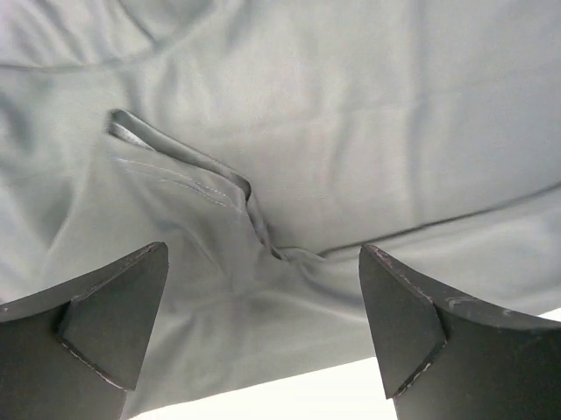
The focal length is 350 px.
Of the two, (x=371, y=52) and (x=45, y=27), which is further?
(x=371, y=52)

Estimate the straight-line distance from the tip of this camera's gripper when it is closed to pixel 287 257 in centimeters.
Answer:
11.6

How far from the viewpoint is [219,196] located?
0.245m

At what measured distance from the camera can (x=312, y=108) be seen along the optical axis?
24.0 centimetres

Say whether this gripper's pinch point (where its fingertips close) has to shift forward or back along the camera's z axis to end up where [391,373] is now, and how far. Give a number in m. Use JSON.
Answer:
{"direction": "back", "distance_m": 0.041}

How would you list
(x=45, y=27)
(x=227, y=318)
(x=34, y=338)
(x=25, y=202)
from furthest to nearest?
(x=227, y=318)
(x=25, y=202)
(x=45, y=27)
(x=34, y=338)

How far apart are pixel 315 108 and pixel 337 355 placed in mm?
205

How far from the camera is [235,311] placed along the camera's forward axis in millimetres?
268

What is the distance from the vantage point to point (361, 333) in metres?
0.292

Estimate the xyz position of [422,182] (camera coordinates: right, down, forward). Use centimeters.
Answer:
(11.6, -2.4, 26.7)

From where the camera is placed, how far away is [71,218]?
0.233 m

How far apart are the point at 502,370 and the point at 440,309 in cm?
2.2

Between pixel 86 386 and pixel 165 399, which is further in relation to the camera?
pixel 165 399

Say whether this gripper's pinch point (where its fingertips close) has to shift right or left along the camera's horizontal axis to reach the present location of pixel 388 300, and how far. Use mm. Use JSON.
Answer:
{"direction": "right", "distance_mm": 42}

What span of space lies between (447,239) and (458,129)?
0.287ft

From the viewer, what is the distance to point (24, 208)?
227 mm

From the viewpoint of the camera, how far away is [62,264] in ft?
0.785

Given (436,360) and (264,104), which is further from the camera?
(264,104)

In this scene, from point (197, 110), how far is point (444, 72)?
180 millimetres

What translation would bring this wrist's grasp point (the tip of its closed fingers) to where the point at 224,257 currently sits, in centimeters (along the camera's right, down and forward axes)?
(-3.1, 1.6, 10.6)

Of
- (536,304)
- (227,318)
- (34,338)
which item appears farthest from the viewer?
(536,304)

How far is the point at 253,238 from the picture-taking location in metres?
0.256

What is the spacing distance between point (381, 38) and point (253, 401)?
0.993 ft

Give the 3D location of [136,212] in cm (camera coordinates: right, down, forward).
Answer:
(-9.6, -0.1, 23.9)

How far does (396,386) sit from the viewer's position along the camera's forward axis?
4.07 inches

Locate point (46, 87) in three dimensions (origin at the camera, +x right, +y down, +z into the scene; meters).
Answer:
(-0.141, -0.079, 0.211)

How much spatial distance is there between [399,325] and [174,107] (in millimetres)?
192
